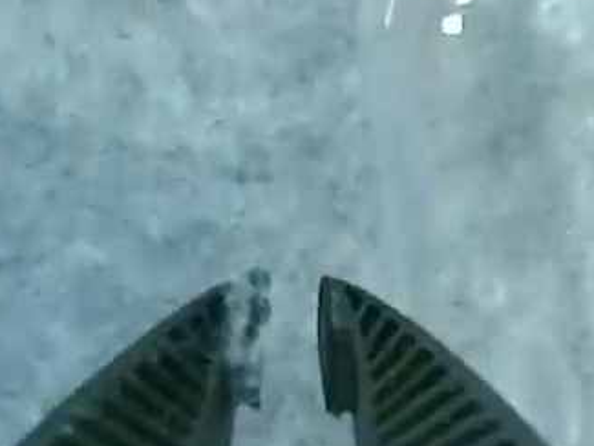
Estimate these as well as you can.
The distance from the camera to the spot at (8,408) is 13.1cm.
In the comparison between the spot at (439,4) and the spot at (136,415), the closer to the camera is the spot at (136,415).
The distance from the camera to the spot at (541,154) comes out to 13.7cm.
The range from the camera to the spot at (159,212) is 13.3cm.
Between the spot at (541,154) and the spot at (8,408), the distance is 9.4cm.
Measured from the camera, the spot at (373,271) is 13.5cm away.
The camera is separated from the spot at (106,278) by 13.2cm.
